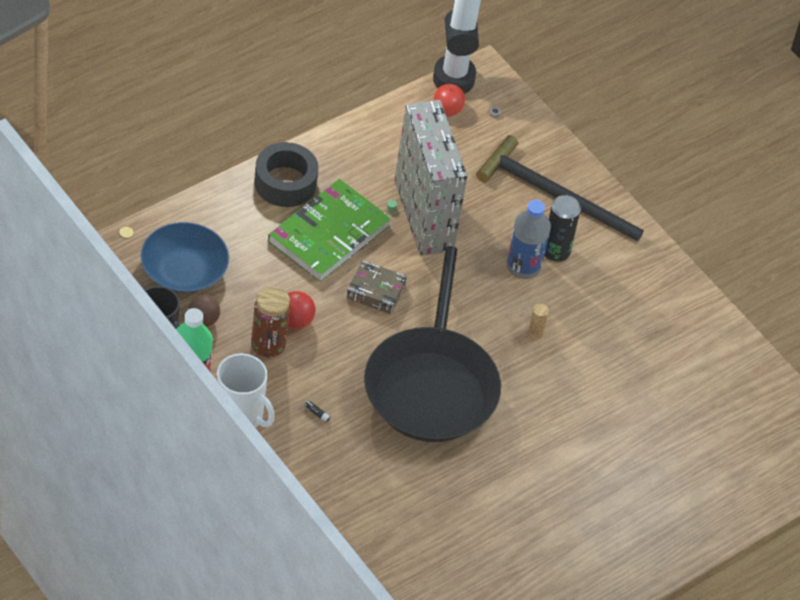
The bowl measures 0.15 metres across.
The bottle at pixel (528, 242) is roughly 0.06 metres across.
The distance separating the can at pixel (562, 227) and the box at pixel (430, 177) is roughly 0.27 metres.
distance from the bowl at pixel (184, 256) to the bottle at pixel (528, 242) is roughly 0.62 metres
